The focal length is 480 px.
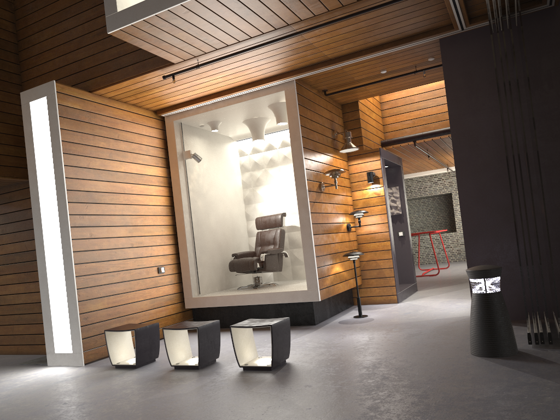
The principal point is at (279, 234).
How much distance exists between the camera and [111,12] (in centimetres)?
423

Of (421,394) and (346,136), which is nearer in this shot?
(421,394)

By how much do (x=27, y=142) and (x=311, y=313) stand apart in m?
3.86

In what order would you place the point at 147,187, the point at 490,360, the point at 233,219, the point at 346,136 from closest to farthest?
the point at 490,360 < the point at 147,187 < the point at 346,136 < the point at 233,219

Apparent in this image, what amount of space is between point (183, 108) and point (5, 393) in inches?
155

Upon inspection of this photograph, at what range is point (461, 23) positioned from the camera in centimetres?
475

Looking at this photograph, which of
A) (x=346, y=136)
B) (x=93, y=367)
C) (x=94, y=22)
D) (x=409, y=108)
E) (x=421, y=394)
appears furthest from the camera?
(x=409, y=108)

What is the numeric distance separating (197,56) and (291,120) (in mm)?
1416

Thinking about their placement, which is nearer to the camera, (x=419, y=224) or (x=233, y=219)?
(x=233, y=219)

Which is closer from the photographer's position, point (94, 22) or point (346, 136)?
point (94, 22)

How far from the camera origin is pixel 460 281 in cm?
905

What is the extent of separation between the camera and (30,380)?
15.6ft

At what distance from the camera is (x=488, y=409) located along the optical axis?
2681mm

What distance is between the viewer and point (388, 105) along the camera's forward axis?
27.8ft

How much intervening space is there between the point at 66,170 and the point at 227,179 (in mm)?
2951

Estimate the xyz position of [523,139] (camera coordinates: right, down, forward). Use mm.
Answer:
(2150, -841, 4285)

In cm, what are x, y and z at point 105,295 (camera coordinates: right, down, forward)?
(-199, 69, 552)

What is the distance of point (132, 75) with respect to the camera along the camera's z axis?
5359mm

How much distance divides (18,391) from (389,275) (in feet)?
16.1

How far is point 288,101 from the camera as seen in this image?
5906 millimetres

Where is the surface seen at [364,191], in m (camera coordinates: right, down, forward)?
(1.27, -0.64, 7.28)

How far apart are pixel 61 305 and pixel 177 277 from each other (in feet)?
5.63

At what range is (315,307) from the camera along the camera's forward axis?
6106 millimetres
